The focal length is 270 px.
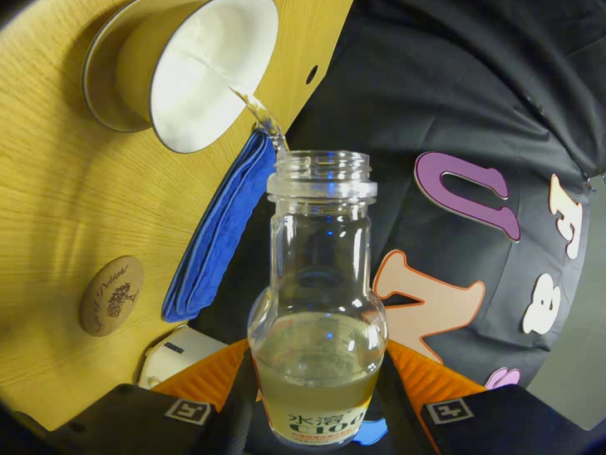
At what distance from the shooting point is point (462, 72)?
2.071 feet

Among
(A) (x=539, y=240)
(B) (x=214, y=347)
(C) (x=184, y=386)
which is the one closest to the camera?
(C) (x=184, y=386)

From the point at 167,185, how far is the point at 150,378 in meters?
0.31

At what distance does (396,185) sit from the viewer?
2.036ft

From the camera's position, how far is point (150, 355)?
0.30 m

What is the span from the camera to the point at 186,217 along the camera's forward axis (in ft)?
1.04

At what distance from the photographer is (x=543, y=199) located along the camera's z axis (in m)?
0.67

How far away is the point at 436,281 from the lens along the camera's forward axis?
1.902 feet

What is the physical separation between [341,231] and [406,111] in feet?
2.47

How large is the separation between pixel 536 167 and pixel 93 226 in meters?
1.19

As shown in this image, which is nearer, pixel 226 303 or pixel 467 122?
pixel 226 303

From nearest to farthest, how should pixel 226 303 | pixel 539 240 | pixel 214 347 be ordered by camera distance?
pixel 214 347, pixel 226 303, pixel 539 240

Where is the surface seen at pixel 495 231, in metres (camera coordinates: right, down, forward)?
(0.558, 0.016, 0.625)

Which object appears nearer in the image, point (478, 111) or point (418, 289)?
point (418, 289)

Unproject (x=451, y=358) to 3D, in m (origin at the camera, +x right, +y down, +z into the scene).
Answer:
(0.391, 0.405, 0.549)

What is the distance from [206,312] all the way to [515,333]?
91.4cm

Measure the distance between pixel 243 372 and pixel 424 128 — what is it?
2.564ft

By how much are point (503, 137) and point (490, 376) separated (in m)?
0.91

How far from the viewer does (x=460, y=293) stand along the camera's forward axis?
579mm

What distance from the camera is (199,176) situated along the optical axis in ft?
0.98

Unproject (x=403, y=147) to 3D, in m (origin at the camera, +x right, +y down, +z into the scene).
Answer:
(0.266, -0.242, 0.642)

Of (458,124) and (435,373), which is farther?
(458,124)

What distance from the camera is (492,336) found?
57.3 centimetres
